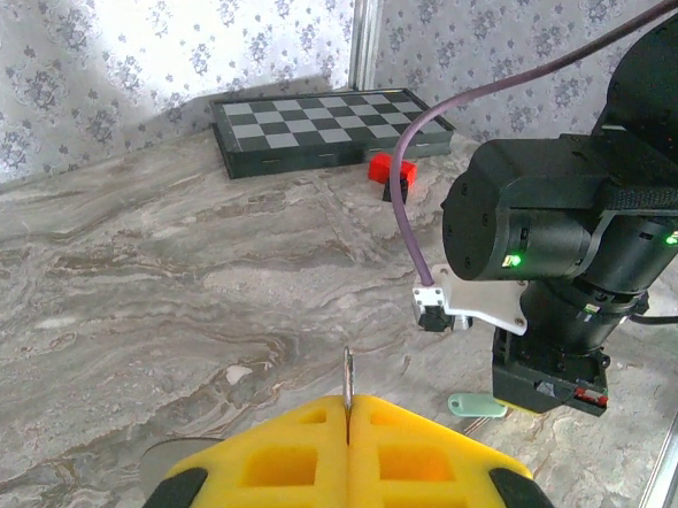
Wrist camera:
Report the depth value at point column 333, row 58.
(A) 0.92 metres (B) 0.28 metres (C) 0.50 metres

A

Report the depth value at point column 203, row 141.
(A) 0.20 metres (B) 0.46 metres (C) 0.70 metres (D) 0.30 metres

C

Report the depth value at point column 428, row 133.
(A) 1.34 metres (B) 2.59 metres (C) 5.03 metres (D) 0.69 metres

D

